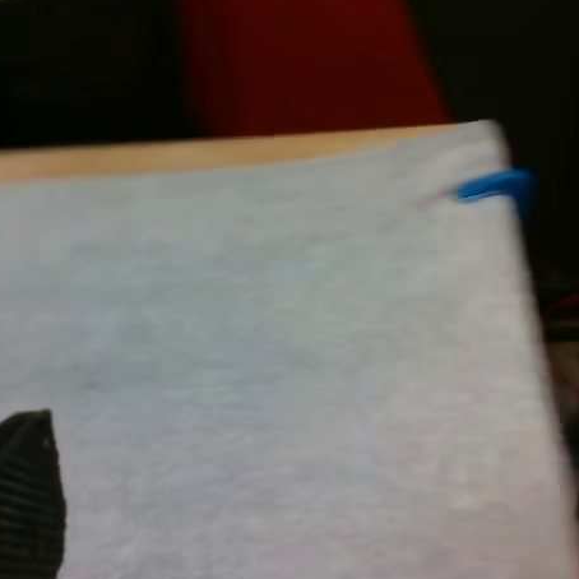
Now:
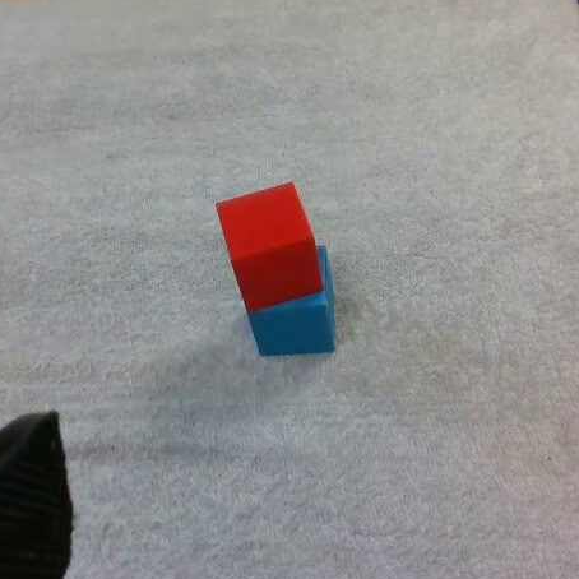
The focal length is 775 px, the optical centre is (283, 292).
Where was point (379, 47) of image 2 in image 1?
[308, 290]
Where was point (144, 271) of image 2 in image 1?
out of view
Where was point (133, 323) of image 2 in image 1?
out of view
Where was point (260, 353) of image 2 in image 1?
out of view
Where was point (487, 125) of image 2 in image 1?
[419, 409]
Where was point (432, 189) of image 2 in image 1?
[365, 500]
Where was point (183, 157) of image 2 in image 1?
[105, 444]
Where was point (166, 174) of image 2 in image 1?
[88, 469]
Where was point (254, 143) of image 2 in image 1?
[181, 425]
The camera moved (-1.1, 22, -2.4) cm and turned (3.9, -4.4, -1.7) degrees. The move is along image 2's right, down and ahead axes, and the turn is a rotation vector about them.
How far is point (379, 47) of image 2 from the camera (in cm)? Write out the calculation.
Same point in image 1: (308, 290)
Lens distortion: small
Without the rotation = (308, 290) rotated by (-3.9, 4.4, 1.7) degrees = (367, 345)
Shift in y = 345 − 47 = 298 px
Pixels from centre = 345 − 292 = 53 px
Depth = (focal length × move down − pixels from centre × move ahead) ÷ shift = (775 × 22 − 53 × (-2.4)) ÷ 298 = (17050 − (-127.2)) ÷ 298 = 17177.2 ÷ 298 = 57.6 cm
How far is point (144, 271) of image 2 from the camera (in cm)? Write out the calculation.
Same point in image 1: out of view, so can't triangulate
Estimated depth ≈ 45.8 cm
